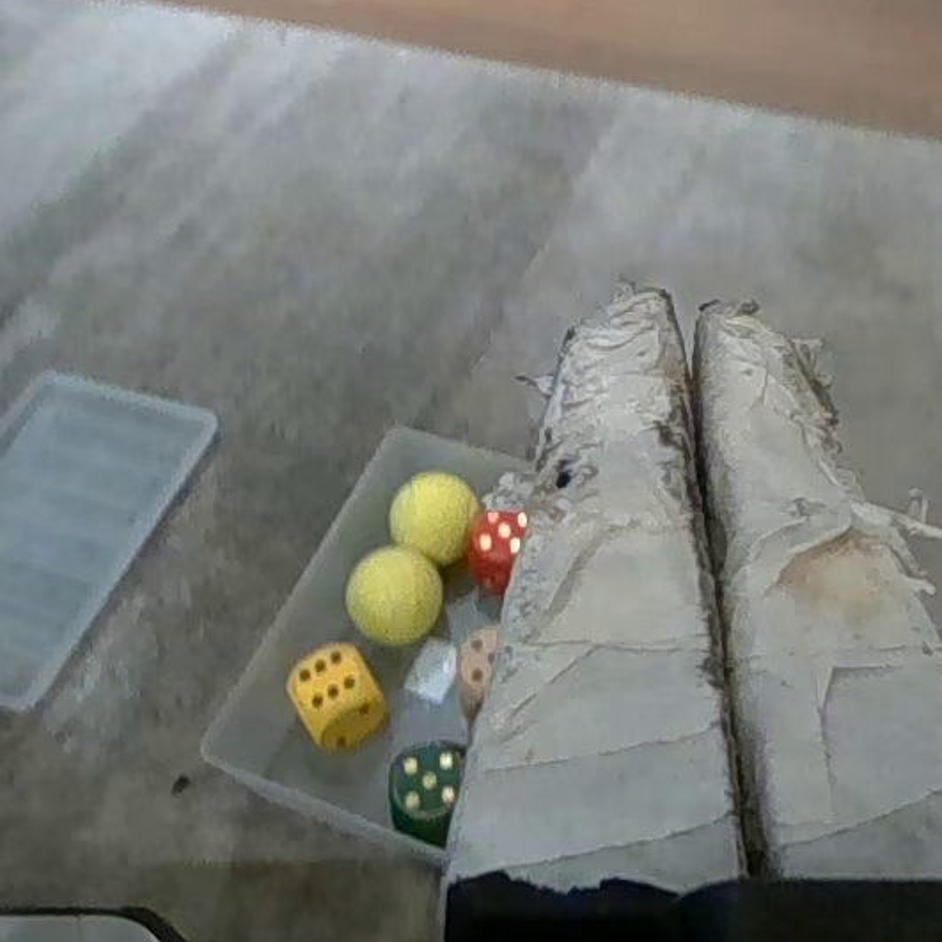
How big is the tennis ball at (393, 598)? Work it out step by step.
Real size ≈ 6.5 cm
Edge pixels: (373, 640), (416, 552)
Size in the image = √((416 - 373)² + (640 - 552)²) = 98 px
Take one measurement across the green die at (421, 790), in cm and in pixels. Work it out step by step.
Real size ≈ 5.5 cm
Edge pixels: (414, 836), (430, 742)
Size in the image = √((430 - 414)² + (836 - 742)²) = 95 px
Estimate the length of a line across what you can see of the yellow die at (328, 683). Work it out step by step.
Real size ≈ 6.6 cm
Edge pixels: (310, 652), (361, 740)
Size in the image = √((361 - 310)² + (740 - 652)²) = 102 px
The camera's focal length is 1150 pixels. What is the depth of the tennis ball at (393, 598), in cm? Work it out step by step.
Depth = focal length · real size / size in the image = 1150 · 6.5 / 98 = 76.3 cm
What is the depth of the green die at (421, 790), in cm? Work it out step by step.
Depth = focal length · real size / size in the image = 1150 · 5.5 / 95 = 66.6 cm
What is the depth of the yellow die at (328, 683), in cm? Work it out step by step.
Depth = focal length · real size / size in the image = 1150 · 6.6 / 102 = 74.4 cm
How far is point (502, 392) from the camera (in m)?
0.956
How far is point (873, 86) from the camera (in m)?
1.188
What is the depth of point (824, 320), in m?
0.972
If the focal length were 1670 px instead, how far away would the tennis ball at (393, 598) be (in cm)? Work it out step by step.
Depth = focal length · real size / size in the image = 1670 · 6.5 / 98 = 110.8 cm
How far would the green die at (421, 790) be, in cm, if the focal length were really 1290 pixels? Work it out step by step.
Depth = focal length · real size / size in the image = 1290 · 5.5 / 95 = 74.7 cm
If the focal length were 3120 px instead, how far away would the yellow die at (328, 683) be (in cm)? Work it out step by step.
Depth = focal length · real size / size in the image = 3120 · 6.6 / 102 = 201.9 cm
